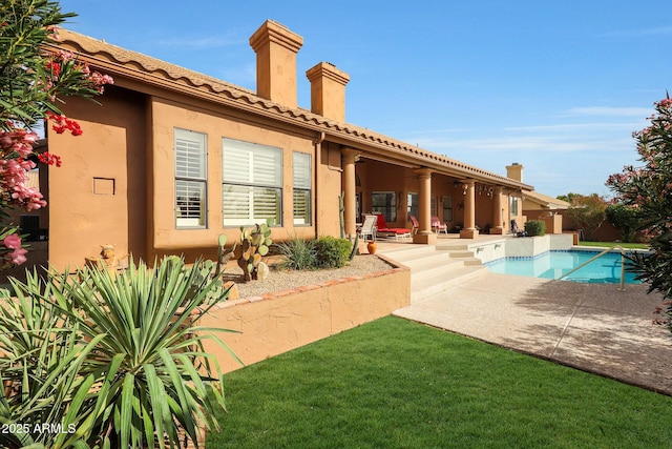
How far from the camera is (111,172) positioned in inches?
221

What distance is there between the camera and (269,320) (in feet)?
16.1

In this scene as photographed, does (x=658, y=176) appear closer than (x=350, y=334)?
Yes

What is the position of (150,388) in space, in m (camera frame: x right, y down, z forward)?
(-1.18, 1.04, 2.11)

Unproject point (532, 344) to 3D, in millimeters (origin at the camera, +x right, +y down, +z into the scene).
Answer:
(3115, 1894, 5266)

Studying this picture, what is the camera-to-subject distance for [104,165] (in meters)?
5.54

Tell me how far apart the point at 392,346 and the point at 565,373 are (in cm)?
226

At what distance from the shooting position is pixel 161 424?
2104mm

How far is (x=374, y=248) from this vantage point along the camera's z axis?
9.84 metres

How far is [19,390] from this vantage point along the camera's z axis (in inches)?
99.2

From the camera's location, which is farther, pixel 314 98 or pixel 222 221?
pixel 314 98

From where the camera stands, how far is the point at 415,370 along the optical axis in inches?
169

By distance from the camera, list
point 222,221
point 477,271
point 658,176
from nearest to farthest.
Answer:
point 658,176, point 222,221, point 477,271

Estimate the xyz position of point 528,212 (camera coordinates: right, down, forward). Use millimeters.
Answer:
(17017, -1020, 29391)

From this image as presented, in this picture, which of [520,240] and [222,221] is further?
[520,240]

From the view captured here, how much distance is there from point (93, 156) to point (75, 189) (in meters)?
0.62

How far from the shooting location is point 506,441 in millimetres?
2932

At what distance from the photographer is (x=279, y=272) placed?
23.9 feet

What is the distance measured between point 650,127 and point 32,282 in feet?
17.8

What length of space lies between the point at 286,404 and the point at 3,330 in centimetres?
246

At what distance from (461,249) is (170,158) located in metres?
11.3

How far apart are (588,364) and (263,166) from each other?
6769 mm

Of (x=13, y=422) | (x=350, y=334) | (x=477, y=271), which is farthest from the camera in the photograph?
(x=477, y=271)
